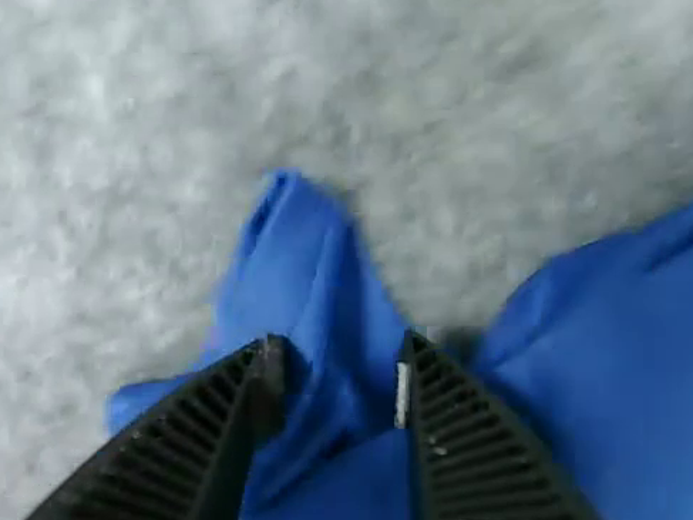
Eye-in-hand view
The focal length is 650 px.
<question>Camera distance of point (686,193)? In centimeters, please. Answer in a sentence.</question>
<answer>That's 17.1 cm.</answer>
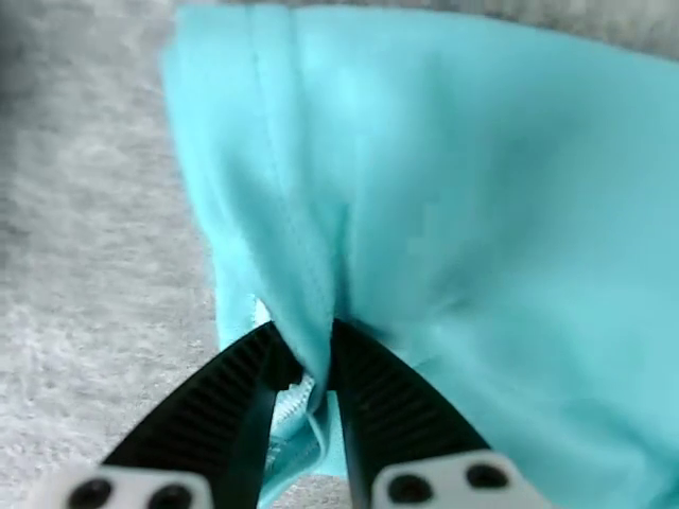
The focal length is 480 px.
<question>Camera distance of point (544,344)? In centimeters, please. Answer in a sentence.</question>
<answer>That's 13.0 cm.</answer>
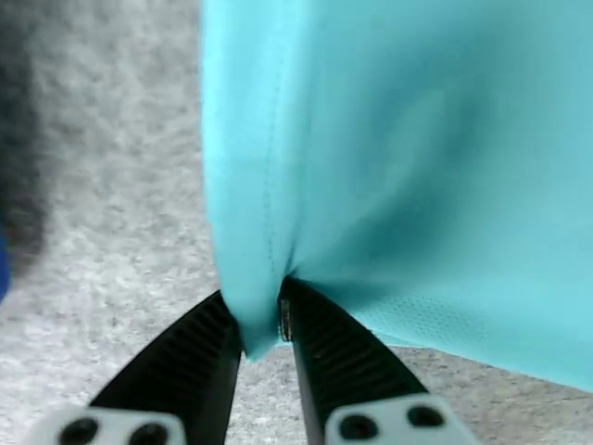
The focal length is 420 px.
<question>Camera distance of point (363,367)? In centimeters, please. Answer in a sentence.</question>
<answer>That's 9.0 cm.</answer>
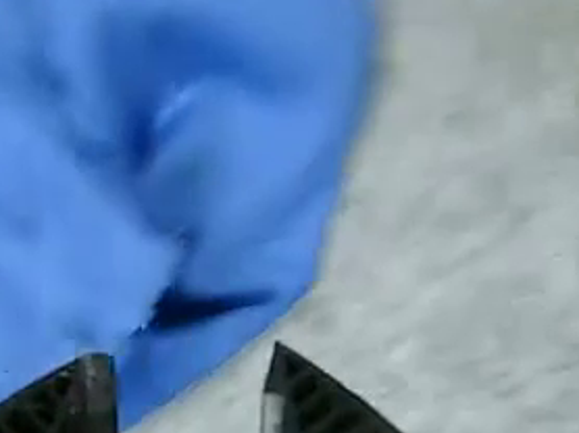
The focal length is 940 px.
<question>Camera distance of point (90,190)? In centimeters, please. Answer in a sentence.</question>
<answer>That's 23.7 cm.</answer>
